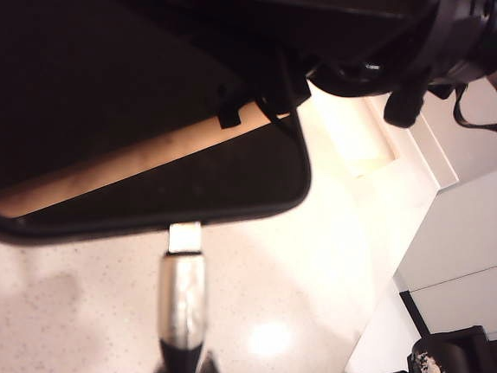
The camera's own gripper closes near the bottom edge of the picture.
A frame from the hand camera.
What's the z-distance of the phone at (116, 104) from the camera? about 8.0cm
Say whether the arm needs to shift left or right to align with the phone at (116, 104). left
how far up or down should you move the gripper, in its own frame, to line up on the phone at (116, 104)? up 5.9cm
